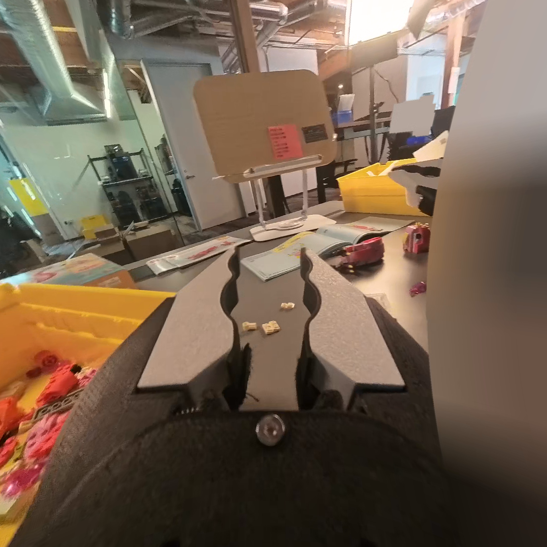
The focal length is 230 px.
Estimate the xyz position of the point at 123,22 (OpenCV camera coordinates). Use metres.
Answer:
(-1.574, -2.635, 2.413)

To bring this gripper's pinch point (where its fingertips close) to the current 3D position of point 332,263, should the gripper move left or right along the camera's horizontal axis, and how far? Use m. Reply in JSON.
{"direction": "right", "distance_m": 0.104}

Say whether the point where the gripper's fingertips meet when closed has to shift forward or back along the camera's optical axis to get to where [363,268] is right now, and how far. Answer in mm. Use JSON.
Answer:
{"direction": "forward", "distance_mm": 210}

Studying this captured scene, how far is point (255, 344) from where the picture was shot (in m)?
0.250

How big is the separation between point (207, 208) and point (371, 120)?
11.647 ft

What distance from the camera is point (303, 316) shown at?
0.280 m

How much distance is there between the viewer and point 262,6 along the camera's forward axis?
2.690 meters

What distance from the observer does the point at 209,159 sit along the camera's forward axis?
394.0cm

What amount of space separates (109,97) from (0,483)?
5.869 metres

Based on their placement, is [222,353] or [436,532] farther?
[222,353]

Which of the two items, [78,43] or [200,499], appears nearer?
[200,499]

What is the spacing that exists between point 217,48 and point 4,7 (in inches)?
92.18

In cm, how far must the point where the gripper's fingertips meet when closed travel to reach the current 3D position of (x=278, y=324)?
14.5

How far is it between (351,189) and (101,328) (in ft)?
2.134

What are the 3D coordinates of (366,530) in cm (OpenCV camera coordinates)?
(1.5, 4.3, 3.8)

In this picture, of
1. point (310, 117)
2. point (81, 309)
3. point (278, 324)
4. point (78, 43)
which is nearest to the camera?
point (81, 309)

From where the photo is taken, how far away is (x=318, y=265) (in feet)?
0.377

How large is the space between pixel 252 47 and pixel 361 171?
9.564ft

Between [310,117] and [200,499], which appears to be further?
[310,117]

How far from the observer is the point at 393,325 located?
0.082 m

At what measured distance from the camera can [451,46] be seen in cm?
456.3

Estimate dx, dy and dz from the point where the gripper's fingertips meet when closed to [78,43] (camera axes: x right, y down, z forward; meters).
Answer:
(-2.895, -3.409, 3.259)

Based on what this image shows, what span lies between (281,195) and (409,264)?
3041 mm

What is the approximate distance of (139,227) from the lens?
3.322 metres

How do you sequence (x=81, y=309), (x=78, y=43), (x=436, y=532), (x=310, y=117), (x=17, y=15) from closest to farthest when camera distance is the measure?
(x=436, y=532), (x=81, y=309), (x=310, y=117), (x=17, y=15), (x=78, y=43)

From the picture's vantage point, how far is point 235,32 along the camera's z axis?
251.9cm

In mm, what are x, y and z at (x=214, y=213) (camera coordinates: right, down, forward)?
(-1077, -1098, 4221)
